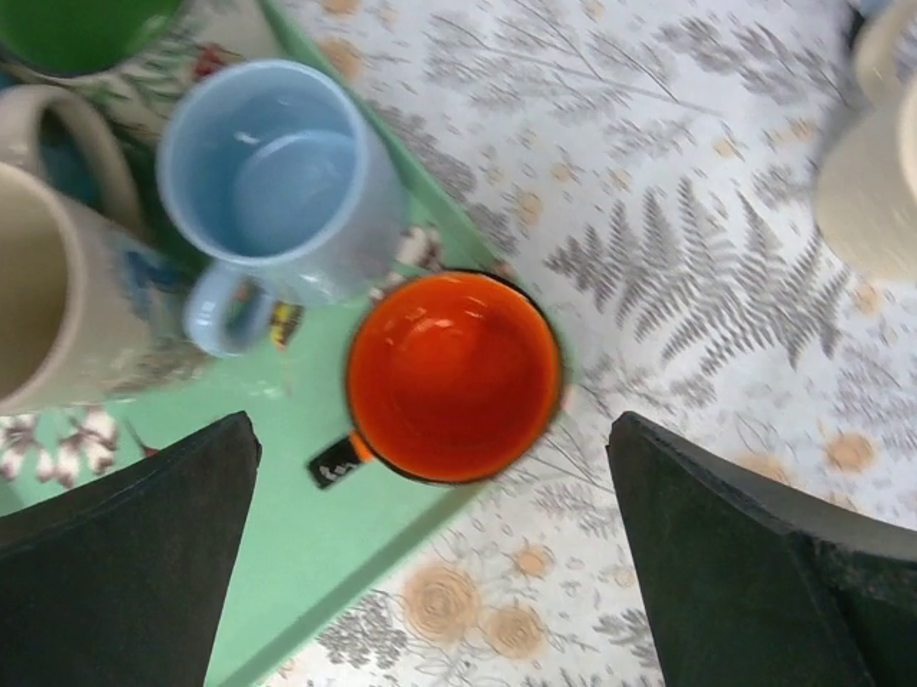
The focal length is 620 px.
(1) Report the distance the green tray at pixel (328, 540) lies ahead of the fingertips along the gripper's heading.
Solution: 54 mm
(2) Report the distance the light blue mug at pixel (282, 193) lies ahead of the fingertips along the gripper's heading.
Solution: 204 mm
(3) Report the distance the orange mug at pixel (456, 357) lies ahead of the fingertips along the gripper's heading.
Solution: 126 mm
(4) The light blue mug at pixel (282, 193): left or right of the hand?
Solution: left
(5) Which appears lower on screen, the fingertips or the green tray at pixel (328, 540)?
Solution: the green tray at pixel (328, 540)
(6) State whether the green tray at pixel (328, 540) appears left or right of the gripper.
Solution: left
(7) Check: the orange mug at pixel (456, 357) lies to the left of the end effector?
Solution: no
